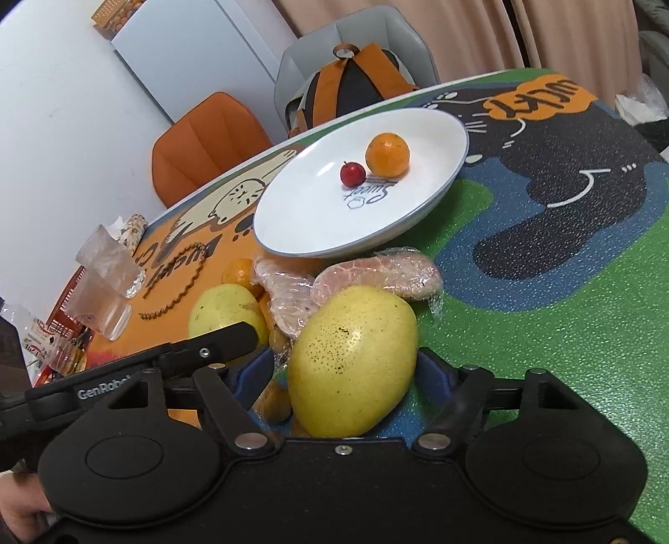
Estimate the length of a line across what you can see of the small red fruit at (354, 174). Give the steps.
Actual size ≈ 2.5 cm
Opposite edges: (340, 174), (366, 174)
Size in pixels = 366 − 340 = 26 px
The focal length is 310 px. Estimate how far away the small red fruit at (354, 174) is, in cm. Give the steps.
Depth = focal length × actual size / size in pixels = 310 × 2.5 / 26 = 29.8 cm
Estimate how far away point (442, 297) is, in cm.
18.2
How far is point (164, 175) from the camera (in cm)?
100.6
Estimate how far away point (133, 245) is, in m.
0.620
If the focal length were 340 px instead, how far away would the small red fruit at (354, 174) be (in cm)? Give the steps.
Depth = focal length × actual size / size in pixels = 340 × 2.5 / 26 = 32.7 cm
